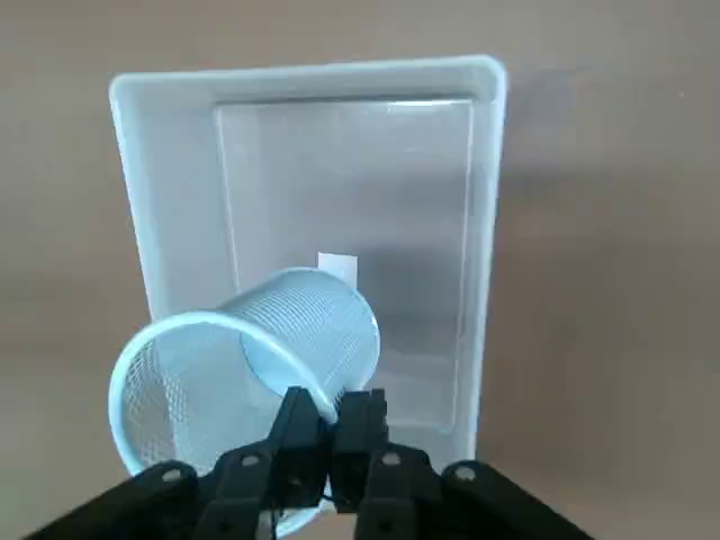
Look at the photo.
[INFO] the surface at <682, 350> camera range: 34.0 cm
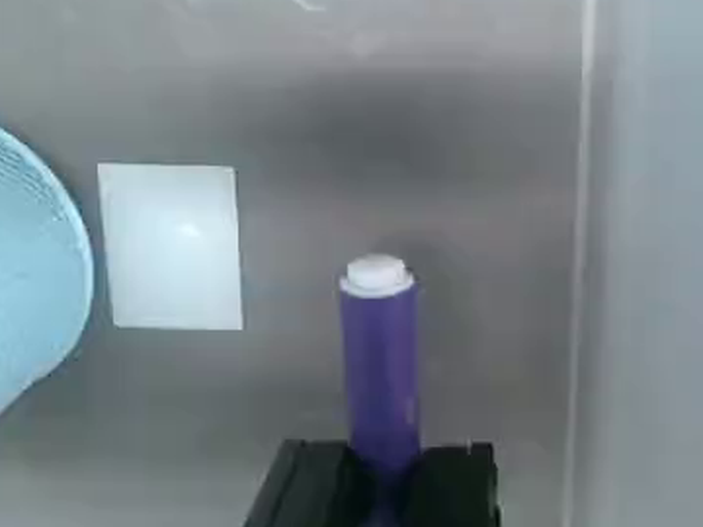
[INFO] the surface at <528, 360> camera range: 20.8 cm
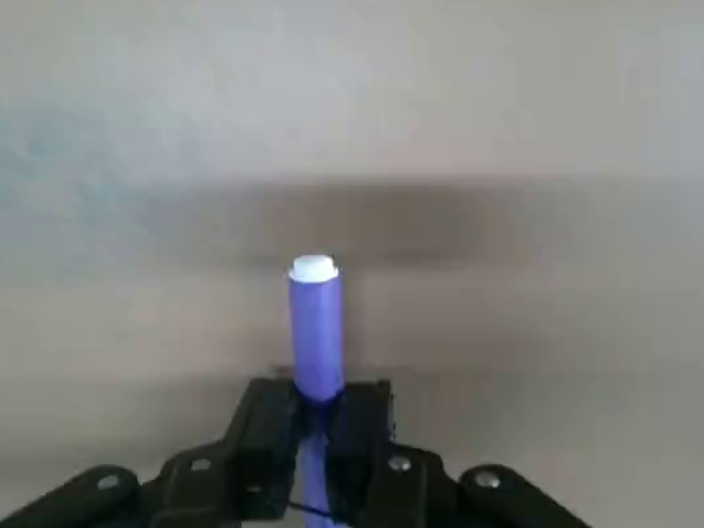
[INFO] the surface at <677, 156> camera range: 17.0 cm
